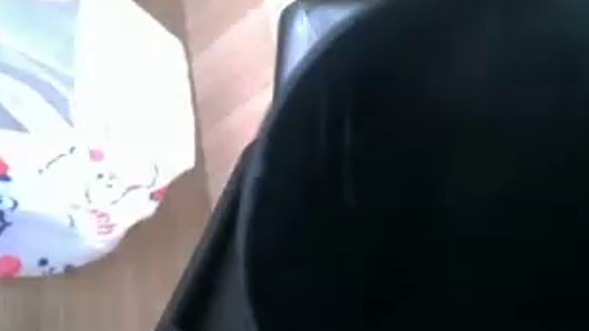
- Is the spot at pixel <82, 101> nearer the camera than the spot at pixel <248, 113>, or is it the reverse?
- Should be the spot at pixel <82, 101>.
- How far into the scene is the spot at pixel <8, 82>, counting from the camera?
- Roughly 54.5 centimeters from the viewpoint.
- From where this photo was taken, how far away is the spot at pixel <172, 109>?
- Estimated at 52.2 centimeters.
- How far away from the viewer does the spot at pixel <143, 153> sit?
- It's roughly 48.6 centimeters from the lens.
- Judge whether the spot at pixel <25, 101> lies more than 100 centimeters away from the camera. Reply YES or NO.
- NO
